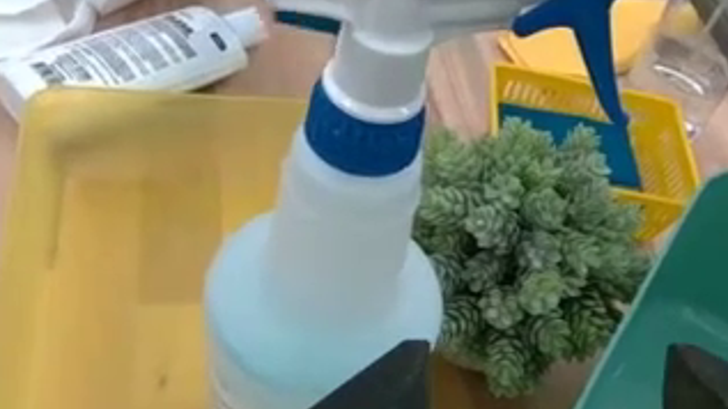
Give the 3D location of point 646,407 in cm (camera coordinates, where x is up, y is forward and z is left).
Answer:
(-12.7, 44.3, -17.6)

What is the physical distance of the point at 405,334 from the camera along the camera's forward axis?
10.24 inches

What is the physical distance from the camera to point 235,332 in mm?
258

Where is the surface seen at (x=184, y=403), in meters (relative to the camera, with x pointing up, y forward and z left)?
(-0.104, 0.403, 0.091)

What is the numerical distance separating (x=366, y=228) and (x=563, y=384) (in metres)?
0.28

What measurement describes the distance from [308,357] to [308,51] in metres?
0.39

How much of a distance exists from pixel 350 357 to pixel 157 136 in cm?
28.3

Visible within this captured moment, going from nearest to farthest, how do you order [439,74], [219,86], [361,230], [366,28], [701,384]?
1. [701,384]
2. [366,28]
3. [361,230]
4. [219,86]
5. [439,74]

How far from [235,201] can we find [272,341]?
25.5 cm

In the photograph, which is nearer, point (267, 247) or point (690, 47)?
point (267, 247)

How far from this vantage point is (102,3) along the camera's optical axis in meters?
0.58

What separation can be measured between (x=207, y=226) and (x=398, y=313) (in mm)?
248

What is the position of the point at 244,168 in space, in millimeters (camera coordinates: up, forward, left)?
(22, 510, 75)

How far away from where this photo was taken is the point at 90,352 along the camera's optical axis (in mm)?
416

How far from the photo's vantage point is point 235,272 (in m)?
0.27

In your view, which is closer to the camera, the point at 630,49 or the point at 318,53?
the point at 318,53

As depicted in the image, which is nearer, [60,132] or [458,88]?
[60,132]

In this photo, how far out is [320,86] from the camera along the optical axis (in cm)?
20.1

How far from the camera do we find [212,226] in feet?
1.58

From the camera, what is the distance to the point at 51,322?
425mm

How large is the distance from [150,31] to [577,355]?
36.3cm

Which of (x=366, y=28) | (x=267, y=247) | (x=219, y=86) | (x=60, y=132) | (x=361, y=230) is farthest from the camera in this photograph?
(x=219, y=86)

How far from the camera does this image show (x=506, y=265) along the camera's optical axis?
0.35 metres
